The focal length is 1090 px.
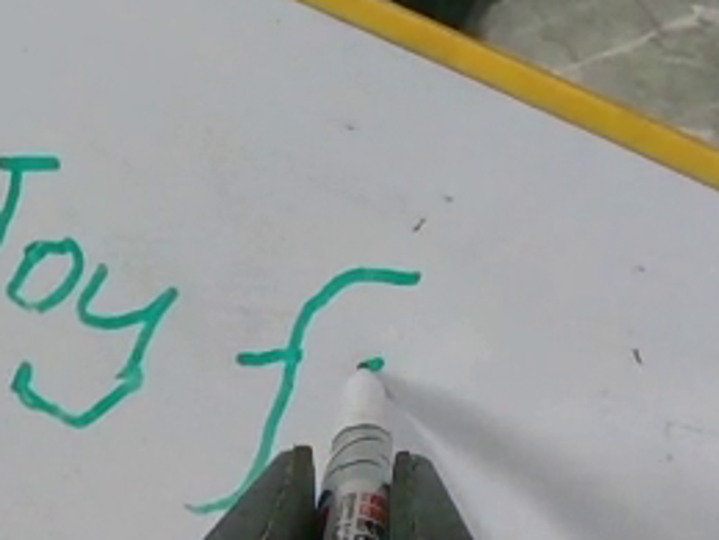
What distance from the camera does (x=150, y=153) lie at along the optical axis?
0.212 meters

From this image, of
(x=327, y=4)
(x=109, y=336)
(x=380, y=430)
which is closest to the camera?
(x=380, y=430)

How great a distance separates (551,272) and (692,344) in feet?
0.092

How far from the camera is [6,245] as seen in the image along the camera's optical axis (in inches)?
8.82

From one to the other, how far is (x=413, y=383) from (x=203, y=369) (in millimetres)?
43

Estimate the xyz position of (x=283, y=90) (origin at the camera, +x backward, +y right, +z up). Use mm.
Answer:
(-203, -14, 33)

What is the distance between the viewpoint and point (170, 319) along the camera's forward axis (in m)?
0.219

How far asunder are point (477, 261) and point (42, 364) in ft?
0.312

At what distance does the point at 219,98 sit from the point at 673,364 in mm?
96

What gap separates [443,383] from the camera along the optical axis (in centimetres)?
20.6

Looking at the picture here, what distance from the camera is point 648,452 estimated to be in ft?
0.648

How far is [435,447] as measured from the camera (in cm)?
20.8

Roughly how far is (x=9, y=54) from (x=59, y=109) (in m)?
0.014

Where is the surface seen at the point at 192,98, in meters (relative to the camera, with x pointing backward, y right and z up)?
(-0.207, -0.031, 0.032)

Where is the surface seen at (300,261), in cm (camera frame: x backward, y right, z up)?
(-20.9, -1.1, 0.1)

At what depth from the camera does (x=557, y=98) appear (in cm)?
18.7

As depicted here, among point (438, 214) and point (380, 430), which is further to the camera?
point (438, 214)

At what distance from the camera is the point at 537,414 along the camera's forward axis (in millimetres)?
201

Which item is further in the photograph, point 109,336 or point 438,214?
point 109,336

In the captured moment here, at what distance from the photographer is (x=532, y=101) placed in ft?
0.617

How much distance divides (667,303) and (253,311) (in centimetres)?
7.9

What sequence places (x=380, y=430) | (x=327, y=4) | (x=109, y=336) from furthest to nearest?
(x=109, y=336)
(x=327, y=4)
(x=380, y=430)

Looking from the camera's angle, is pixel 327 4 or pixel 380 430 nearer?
pixel 380 430
